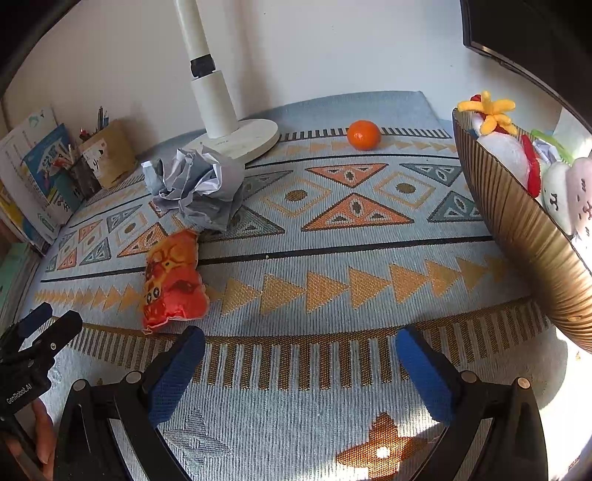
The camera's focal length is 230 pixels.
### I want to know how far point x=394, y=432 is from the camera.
8 centimeters

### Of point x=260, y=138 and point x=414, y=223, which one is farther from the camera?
Point x=260, y=138

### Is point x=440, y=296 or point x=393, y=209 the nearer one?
Point x=440, y=296

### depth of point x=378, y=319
12 centimeters

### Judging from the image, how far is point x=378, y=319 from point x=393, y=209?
9 centimeters

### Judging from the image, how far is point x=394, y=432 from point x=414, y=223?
14 centimeters

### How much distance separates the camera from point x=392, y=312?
12 centimeters

